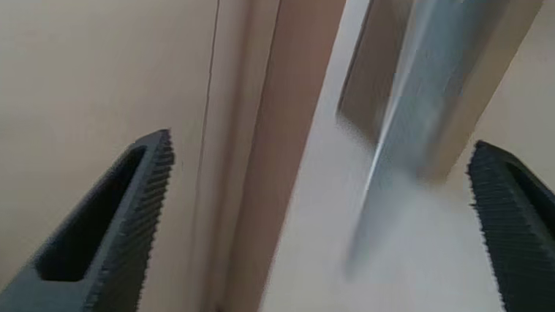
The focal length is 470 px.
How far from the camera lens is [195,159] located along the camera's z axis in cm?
70.8

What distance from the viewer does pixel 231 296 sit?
37.46 inches

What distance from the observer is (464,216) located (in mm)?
258

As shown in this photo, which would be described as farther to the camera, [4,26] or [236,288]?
[236,288]

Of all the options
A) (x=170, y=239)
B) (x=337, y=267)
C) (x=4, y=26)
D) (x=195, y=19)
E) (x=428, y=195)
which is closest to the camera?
(x=428, y=195)

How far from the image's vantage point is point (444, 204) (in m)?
0.269

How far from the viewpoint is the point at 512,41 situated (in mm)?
204

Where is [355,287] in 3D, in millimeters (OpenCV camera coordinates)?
(60, 104, 366)

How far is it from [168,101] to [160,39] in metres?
0.089

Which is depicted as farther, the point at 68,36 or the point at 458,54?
the point at 68,36

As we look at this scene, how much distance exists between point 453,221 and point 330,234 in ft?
0.432

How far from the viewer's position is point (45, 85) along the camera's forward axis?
0.528 metres

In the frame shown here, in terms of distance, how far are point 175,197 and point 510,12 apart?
612 mm

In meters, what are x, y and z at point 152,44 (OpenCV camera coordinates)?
(-0.150, -0.132, 0.566)

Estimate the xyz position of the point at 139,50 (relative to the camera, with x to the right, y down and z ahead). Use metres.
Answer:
(-0.164, -0.125, 0.561)

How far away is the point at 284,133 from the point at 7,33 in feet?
1.209

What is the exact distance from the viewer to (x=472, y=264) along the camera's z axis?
0.849 ft

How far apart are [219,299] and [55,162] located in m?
0.518

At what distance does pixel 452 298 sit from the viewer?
0.277 meters

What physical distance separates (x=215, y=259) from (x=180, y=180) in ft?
0.746

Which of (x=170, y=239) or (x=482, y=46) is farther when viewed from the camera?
(x=170, y=239)

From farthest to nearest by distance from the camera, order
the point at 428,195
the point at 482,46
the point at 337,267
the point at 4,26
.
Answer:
the point at 4,26, the point at 337,267, the point at 428,195, the point at 482,46

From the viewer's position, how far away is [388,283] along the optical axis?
328 mm
